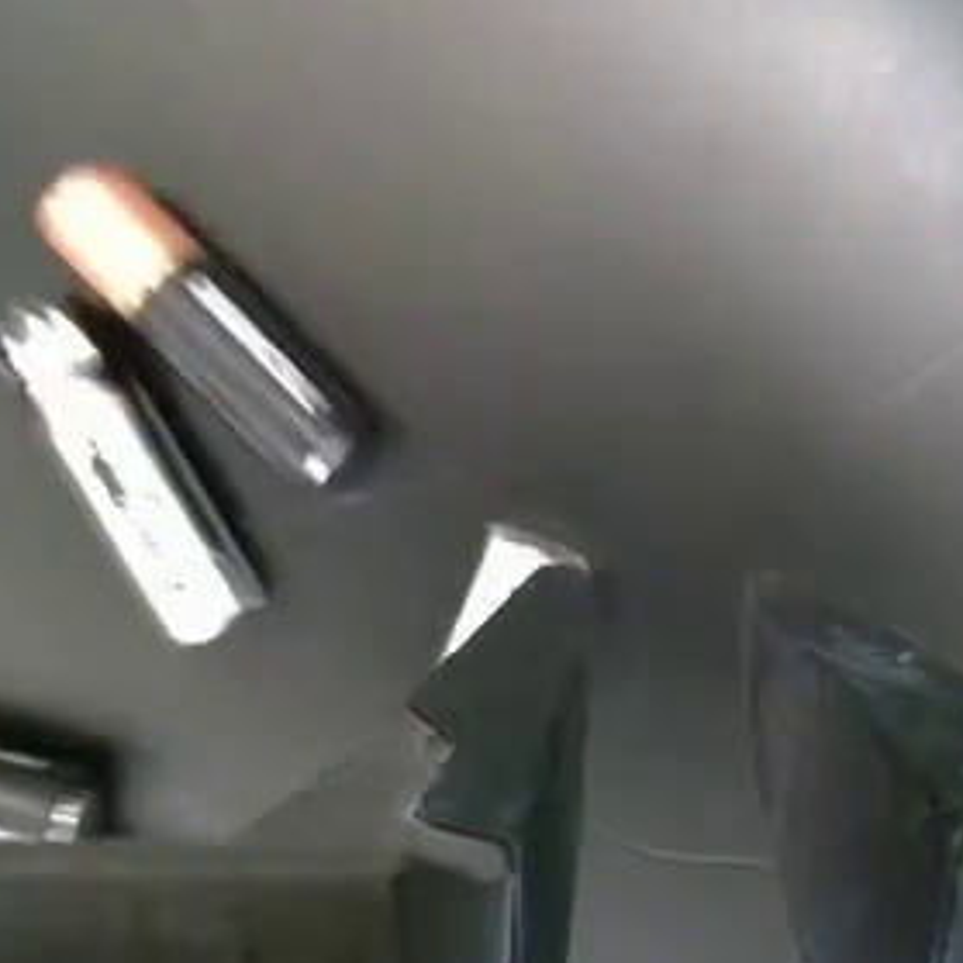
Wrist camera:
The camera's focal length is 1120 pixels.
Where would the silver battery located at (x=112, y=440) land, bottom or top, once the image is given a quarter-turn counterclockwise?
A) bottom B) top
A) bottom
To group a napkin with the copper-topped Duracell battery located at (x=136, y=257), which side of the photo, left or right, should it be placed on?
A) left B) right
A) left
